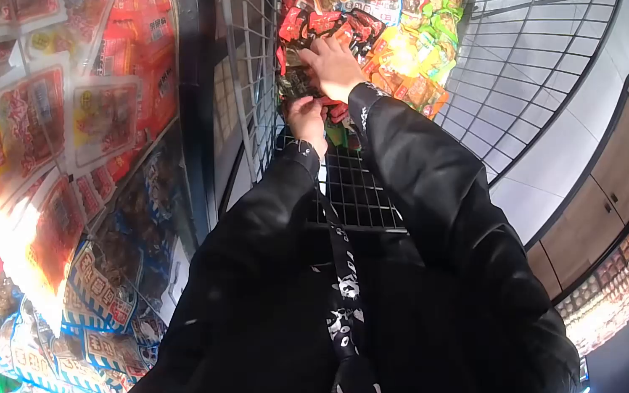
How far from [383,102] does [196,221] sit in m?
0.350

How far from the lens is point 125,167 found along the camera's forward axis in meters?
0.185

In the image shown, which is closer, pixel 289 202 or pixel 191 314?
pixel 191 314

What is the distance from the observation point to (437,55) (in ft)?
1.358

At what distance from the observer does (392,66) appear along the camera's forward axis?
0.438m

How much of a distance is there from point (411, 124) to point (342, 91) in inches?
4.86

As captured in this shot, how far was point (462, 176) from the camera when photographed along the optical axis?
0.825 feet

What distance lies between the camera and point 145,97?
0.627ft

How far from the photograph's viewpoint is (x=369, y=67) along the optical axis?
448 mm

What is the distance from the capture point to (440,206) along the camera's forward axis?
266 mm

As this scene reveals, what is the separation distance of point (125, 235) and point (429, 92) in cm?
57.3

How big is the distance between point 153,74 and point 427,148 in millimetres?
306

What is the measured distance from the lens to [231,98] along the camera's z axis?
0.510 metres

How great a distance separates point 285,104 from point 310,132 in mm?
159

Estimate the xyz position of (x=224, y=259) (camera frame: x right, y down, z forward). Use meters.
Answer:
(-0.100, 0.072, 0.274)

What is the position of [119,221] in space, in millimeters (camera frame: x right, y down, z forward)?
(-187, 25, 197)

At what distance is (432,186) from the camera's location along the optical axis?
27.6cm

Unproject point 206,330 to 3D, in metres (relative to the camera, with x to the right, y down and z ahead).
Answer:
(-0.089, 0.114, 0.184)

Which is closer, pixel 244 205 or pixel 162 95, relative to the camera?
pixel 162 95

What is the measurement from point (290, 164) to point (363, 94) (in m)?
0.145
